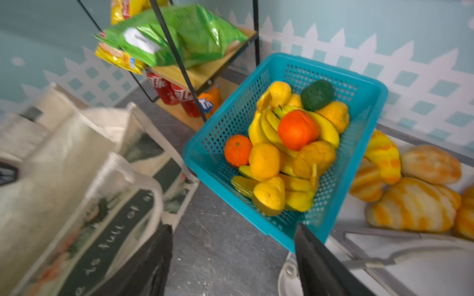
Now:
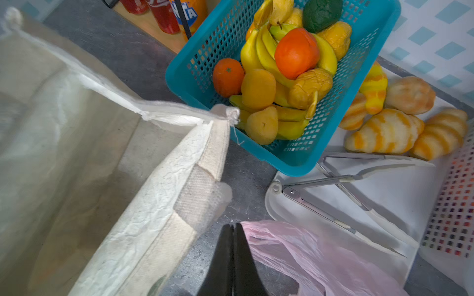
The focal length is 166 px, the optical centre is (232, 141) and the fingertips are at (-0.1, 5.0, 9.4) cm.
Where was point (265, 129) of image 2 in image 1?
[271, 200]
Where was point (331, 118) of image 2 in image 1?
[337, 189]
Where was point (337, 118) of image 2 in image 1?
[343, 189]
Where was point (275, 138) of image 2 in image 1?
[283, 209]
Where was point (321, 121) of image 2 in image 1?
[328, 192]
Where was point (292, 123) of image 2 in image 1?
[301, 194]
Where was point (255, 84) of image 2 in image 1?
[259, 156]
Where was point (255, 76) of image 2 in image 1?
[259, 149]
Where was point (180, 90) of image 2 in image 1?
[193, 163]
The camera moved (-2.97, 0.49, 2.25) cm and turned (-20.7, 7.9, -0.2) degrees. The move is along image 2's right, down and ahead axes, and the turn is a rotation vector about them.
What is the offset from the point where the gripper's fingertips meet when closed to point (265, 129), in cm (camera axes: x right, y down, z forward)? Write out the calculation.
Match in image 1: (271, 200)
Lens distortion: small
With the camera's turn undone = (271, 200) rotated by (20.7, -7.9, 0.2) degrees = (246, 137)
Shift in x = 246 - 265 = -19 px
Pixels from centre = 246 - 232 = 14 px
Depth = (focal length * move right - pixels from centre * move ahead) / shift = (166 * (-2.97) - 14 * 2.25) / (-19) = (-493.02 - 31.5) / (-19) = -524.52 / (-19) = 27.6 cm
Right of the camera = (x - centre x) * depth / focal length = (265 - 232) * 27.6 / 166 = 5.5 cm
Down from the camera = (y - centre y) * depth / focal length = (129 - 141) * 27.6 / 166 = -2.0 cm
From the fingertips = (right, down, depth) - fingertips = (5.5, -2.0, 27.6) - (-0.1, 5.0, 9.4) = (5.6, -7.0, 18.2) cm
Between the fingers? no
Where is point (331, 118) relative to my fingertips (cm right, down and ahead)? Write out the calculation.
Match in image 1: (337, 189)
Lens distortion: small
With the camera's turn undone = (337, 189) rotated by (20.7, -7.9, 0.2) degrees = (304, 127)
Shift in x = 304 - 331 = -27 px
Pixels from centre = 304 - 232 = 72 px
Depth = (focal length * move right - pixels from centre * move ahead) / shift = (166 * (-2.97) - 72 * 2.25) / (-27) = (-493.02 - 162) / (-27) = -655.02 / (-27) = 24.3 cm
Right of the camera ~ 14.5 cm
Down from the camera ~ -3.1 cm
From the fingertips = (right, down, depth) - fingertips = (14.5, -3.1, 24.3) - (-0.1, 5.0, 9.4) = (14.6, -8.1, 14.9) cm
Between the fingers? no
